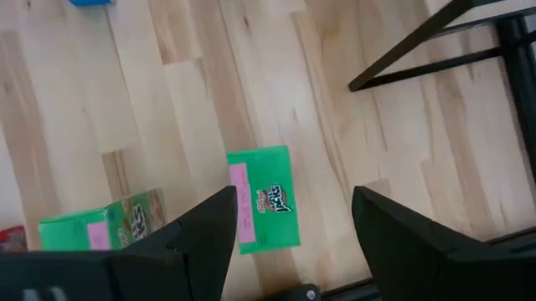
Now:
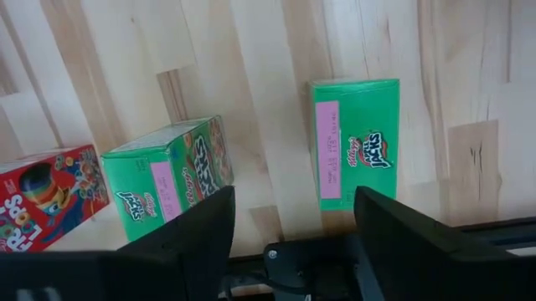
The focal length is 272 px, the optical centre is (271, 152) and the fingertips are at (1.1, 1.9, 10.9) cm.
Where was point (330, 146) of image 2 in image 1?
[243, 198]
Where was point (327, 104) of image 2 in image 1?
[237, 166]
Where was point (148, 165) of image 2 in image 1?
[85, 226]
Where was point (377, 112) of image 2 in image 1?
[275, 169]
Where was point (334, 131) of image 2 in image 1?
[245, 186]
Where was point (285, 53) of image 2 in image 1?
[216, 134]
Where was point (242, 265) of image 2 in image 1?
out of view
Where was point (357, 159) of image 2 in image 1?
[265, 207]
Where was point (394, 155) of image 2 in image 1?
[293, 202]
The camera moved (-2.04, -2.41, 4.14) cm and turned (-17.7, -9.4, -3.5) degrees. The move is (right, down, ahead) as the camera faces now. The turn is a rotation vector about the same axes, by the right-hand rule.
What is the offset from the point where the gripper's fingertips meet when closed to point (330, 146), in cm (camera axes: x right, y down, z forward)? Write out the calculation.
In image 1: (243, 198)
Lens distortion: small
Corrected for the turn = (243, 198) rotated by (17.7, 9.4, 3.5) degrees = (288, 113)
Disparity in x = 288 − 330 = -42 px
Pixels from centre = 288 − 271 = 17 px
Depth = (focal length × move right − pixels from centre × move ahead) / disparity = (272 × (-2.04) − 17 × 4.14) / (-42) = (-554.88 − 70.38) / (-42) = -625.26 / (-42) = 14.9 cm
Right of the camera = (x − centre x) × depth / focal length = (330 − 271) × 14.9 / 272 = 3.2 cm
Down from the camera = (y − centre y) × depth / focal length = (146 − 152) × 14.9 / 272 = -0.3 cm
From the fingertips = (right, down, depth) − fingertips = (3.2, -0.3, 14.9) − (1.1, 1.9, 10.9) = (2.1, -2.2, 4.0) cm
Between the fingers? no
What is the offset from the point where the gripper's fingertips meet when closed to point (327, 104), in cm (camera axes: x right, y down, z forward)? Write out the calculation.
In image 1: (237, 166)
Lens distortion: small
Corrected for the turn = (237, 166) rotated by (17.7, 9.4, 3.5) degrees = (284, 80)
Disparity in x = 284 − 327 = -43 px
Pixels from centre = 284 − 271 = 13 px
Depth = (focal length × move right − pixels from centre × move ahead) / disparity = (272 × (-2.04) − 13 × 4.14) / (-43) = (-554.88 − 53.82) / (-43) = -608.7 / (-43) = 14.2 cm
Right of the camera = (x − centre x) × depth / focal length = (327 − 271) × 14.2 / 272 = 2.9 cm
Down from the camera = (y − centre y) × depth / focal length = (104 − 152) × 14.2 / 272 = -2.5 cm
From the fingertips = (right, down, depth) − fingertips = (2.9, -2.5, 14.2) − (1.1, 1.9, 10.9) = (1.8, -4.4, 3.3) cm
Between the fingers? no
